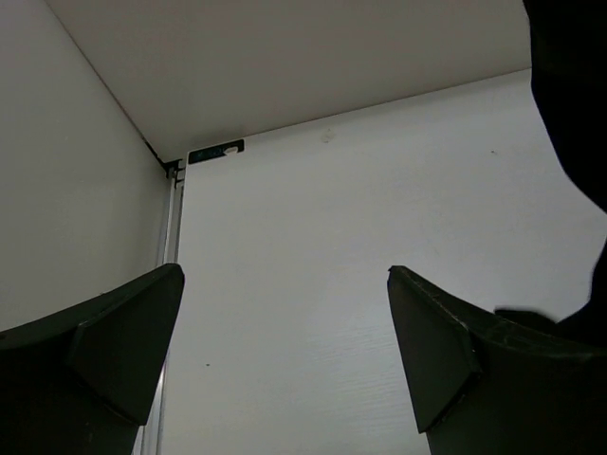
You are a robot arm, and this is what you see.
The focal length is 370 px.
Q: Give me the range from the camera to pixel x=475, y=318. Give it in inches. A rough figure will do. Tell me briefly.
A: Roughly 3 in from the viewpoint.
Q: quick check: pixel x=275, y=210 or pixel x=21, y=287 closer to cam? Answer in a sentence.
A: Pixel x=21, y=287 is closer.
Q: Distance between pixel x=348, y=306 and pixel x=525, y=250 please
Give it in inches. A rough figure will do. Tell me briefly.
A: approx 9 in
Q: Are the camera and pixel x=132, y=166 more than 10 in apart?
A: Yes
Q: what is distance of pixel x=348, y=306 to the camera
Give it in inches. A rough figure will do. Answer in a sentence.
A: That's 19 in.
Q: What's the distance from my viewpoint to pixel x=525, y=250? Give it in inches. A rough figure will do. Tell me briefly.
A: Roughly 18 in.
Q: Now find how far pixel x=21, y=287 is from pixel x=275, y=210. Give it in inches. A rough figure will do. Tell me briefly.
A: About 13 in, straight-line.
